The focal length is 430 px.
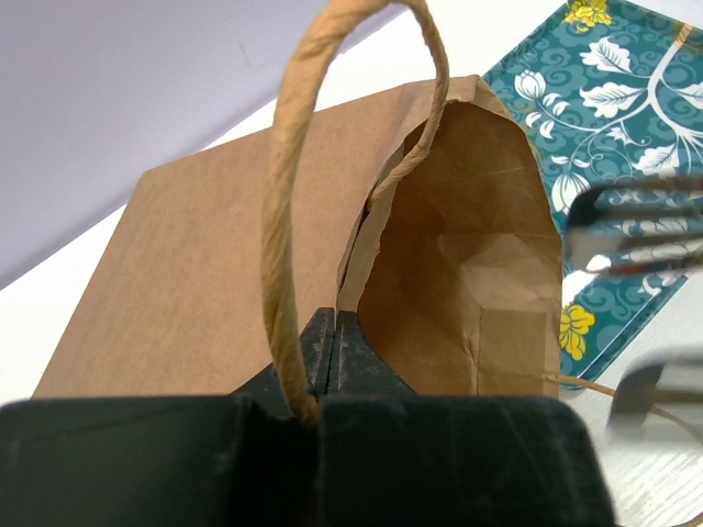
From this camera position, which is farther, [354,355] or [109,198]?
[109,198]

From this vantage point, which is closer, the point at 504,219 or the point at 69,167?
the point at 504,219

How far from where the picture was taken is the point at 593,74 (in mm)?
440

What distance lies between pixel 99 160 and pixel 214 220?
0.284 metres

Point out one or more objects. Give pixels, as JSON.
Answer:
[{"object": "string handle", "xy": [288, 221]}]

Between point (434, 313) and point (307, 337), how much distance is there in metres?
0.222

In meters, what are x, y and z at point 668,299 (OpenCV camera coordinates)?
(0.251, 0.024, 0.341)

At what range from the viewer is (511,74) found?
0.462 meters

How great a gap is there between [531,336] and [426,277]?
0.086 metres

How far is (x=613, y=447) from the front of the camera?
308 mm

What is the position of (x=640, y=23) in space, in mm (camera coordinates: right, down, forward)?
(305, -262, 453)

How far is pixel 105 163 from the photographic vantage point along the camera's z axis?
0.457 meters

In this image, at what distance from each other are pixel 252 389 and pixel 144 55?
43.1 centimetres

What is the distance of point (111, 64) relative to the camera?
0.390 metres

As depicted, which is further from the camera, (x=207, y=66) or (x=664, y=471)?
(x=207, y=66)

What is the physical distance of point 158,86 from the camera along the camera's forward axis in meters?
0.432

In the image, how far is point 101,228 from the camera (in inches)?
19.19

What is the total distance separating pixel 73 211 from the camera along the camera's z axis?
1.559 feet
